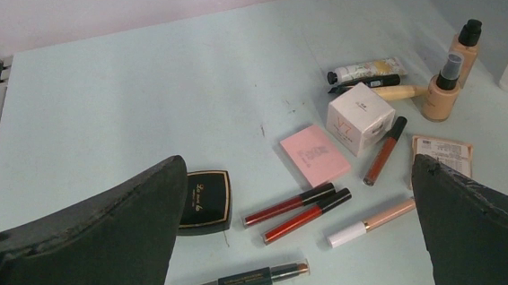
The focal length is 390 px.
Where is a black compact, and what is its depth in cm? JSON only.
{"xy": [205, 200], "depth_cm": 39.9}
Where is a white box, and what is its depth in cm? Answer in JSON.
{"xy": [359, 118], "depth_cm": 43.3}
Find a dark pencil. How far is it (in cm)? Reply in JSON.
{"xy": [249, 280], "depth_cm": 35.3}
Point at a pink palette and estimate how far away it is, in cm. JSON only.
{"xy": [315, 154], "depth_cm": 44.8}
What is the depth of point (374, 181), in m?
0.427
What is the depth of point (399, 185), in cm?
43.2
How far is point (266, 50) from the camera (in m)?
0.577
